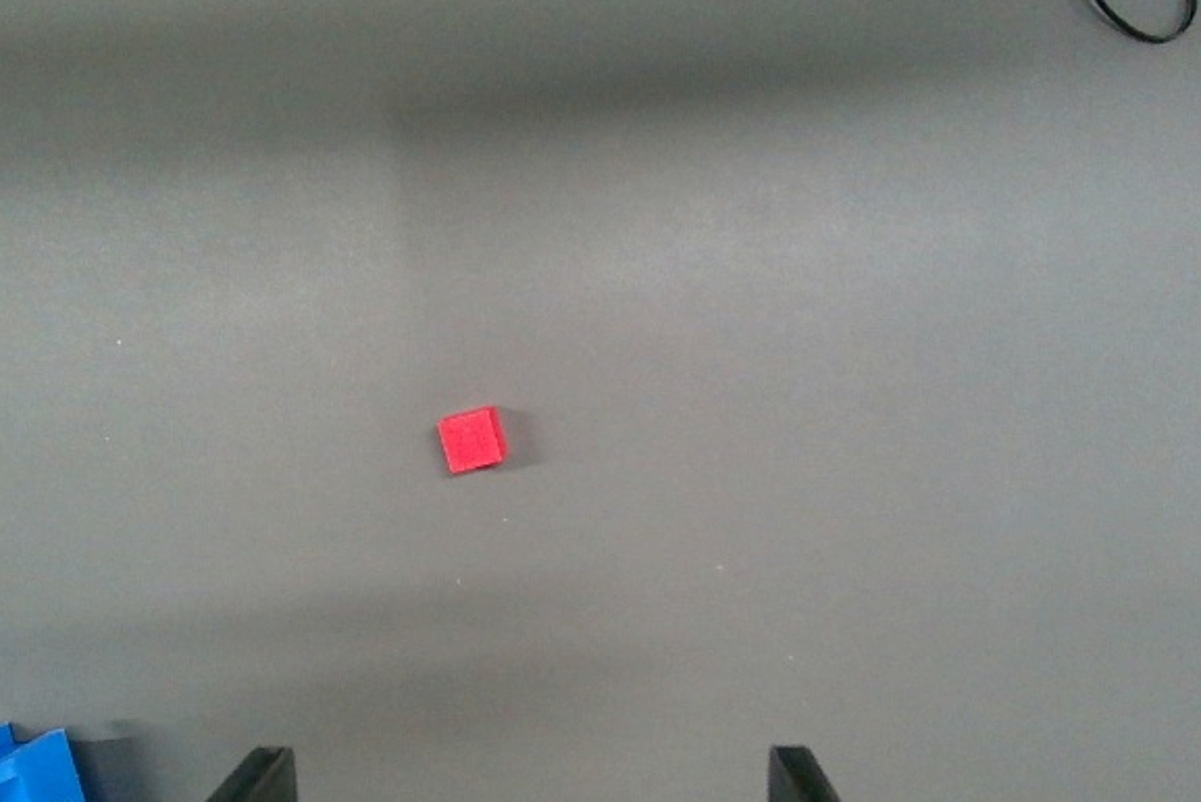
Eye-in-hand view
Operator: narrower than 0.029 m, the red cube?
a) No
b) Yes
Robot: a
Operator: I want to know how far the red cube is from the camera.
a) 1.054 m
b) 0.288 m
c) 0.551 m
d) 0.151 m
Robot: c
